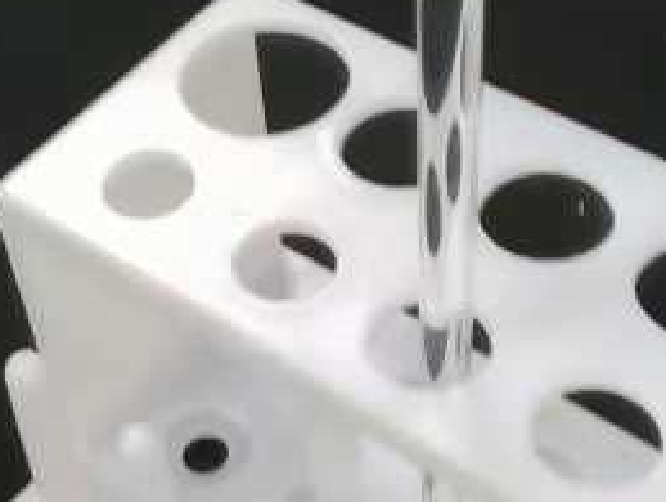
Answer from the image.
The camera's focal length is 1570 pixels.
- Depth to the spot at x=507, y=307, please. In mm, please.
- 245 millimeters
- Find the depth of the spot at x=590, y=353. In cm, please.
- 23.7 centimeters
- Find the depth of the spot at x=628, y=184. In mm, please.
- 263 millimeters
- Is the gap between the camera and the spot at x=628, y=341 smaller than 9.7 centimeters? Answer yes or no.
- no
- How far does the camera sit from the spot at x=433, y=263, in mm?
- 210 millimeters
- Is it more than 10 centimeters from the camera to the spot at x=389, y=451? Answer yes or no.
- yes
